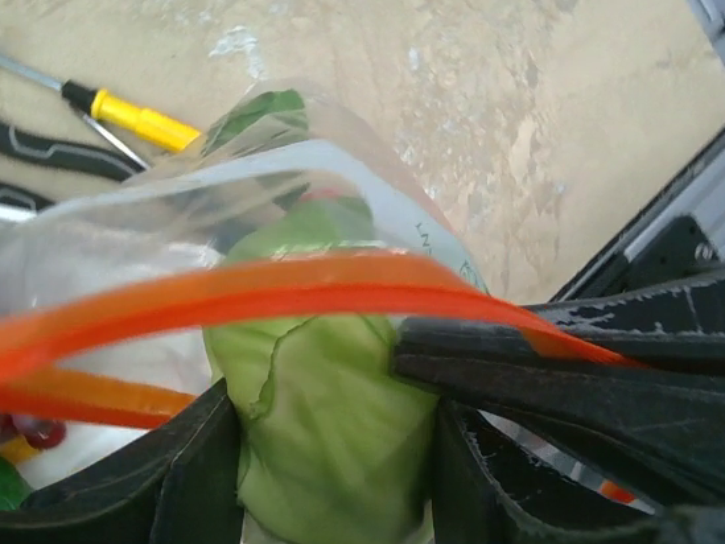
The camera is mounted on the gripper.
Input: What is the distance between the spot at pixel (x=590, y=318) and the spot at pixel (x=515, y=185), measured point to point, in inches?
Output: 14.4 in
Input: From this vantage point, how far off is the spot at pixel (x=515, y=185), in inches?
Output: 17.1 in
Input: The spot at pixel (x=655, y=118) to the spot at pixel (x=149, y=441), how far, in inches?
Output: 19.7 in
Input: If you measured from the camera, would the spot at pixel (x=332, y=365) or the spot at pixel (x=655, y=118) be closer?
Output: The spot at pixel (x=332, y=365)
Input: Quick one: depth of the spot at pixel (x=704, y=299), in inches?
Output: 3.1 in
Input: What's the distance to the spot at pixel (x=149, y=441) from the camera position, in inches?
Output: 3.7 in
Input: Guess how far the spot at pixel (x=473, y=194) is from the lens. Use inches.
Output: 16.7 in
